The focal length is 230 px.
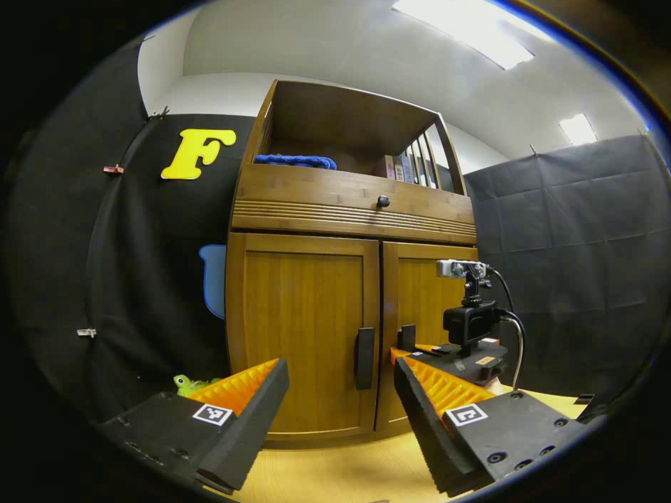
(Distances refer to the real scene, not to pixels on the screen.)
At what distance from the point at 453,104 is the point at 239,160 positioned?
7.512 ft

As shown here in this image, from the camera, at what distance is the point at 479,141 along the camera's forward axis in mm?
2130

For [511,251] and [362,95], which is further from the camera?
[511,251]

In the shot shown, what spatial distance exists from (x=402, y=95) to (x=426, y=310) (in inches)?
93.42

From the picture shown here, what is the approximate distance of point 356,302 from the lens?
1.298ft

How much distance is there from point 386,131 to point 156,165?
0.99 metres

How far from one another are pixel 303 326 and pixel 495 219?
52.10 inches

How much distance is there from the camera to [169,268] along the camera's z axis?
26.33 inches

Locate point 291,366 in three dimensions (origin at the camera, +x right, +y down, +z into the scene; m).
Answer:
(-0.080, 0.232, 0.353)

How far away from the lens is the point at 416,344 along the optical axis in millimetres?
398

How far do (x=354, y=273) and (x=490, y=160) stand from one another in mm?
2810

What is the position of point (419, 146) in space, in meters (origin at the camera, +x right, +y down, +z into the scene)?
(0.343, -0.489, 0.795)

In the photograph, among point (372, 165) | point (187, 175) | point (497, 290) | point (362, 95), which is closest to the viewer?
point (362, 95)

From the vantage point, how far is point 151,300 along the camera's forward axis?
62.1cm

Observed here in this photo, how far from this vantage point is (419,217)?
1.522 feet

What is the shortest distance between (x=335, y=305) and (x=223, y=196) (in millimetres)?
683

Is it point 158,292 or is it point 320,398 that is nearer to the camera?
point 320,398

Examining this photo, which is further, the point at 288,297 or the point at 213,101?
the point at 213,101

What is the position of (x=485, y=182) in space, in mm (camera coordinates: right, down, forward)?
(981, -514, 1192)

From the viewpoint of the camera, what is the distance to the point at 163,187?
693 millimetres

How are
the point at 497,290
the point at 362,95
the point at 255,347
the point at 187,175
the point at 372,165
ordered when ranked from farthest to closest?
the point at 497,290
the point at 372,165
the point at 187,175
the point at 362,95
the point at 255,347

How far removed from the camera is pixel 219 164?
0.80 metres

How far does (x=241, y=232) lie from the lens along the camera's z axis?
1.240 feet
